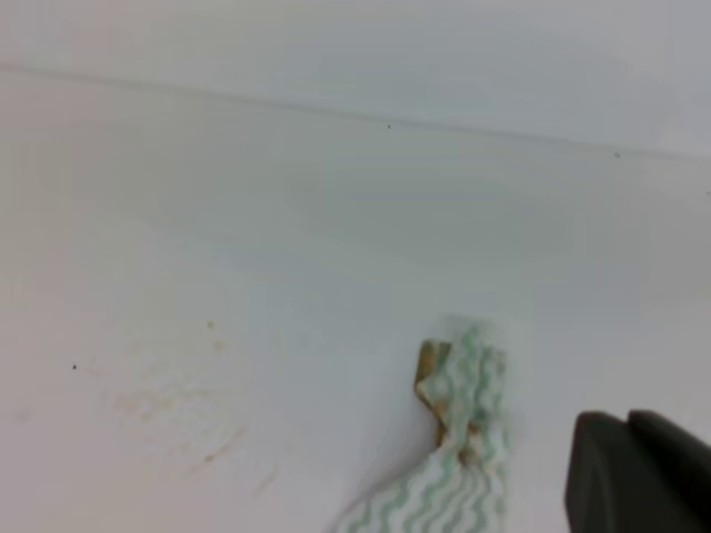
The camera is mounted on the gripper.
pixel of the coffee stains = (x=179, y=405)
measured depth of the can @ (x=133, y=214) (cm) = Not in view
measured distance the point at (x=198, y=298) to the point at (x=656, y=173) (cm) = 37.2
